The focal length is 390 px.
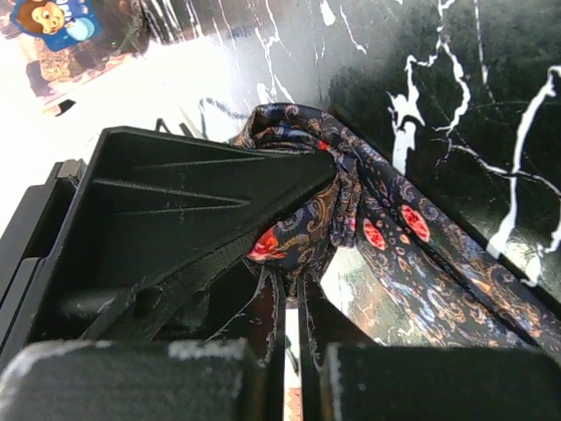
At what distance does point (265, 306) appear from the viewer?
0.327 ft

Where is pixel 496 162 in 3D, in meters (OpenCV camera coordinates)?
(0.044, -0.010, 0.078)

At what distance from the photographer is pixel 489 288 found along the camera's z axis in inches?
3.78

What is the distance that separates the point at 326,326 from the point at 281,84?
0.113m

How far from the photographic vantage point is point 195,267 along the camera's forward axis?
11.3 centimetres

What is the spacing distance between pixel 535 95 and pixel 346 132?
70 millimetres

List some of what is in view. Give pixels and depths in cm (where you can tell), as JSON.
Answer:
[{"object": "bunched fabric", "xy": [309, 226], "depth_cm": 13.3}, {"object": "tie", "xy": [445, 277]}]

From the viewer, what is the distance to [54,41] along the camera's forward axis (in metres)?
0.375

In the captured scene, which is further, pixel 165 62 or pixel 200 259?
pixel 165 62

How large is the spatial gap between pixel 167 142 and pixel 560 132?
11.5 cm

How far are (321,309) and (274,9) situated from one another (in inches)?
4.09

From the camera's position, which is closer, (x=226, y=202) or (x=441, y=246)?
(x=441, y=246)

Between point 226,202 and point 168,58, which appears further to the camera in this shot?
point 168,58

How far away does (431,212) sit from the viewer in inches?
4.17

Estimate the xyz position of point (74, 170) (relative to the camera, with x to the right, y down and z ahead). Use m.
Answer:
(-0.070, -0.014, 0.136)

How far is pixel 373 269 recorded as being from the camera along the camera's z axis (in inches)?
6.25

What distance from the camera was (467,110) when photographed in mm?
79

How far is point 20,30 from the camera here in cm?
34.7
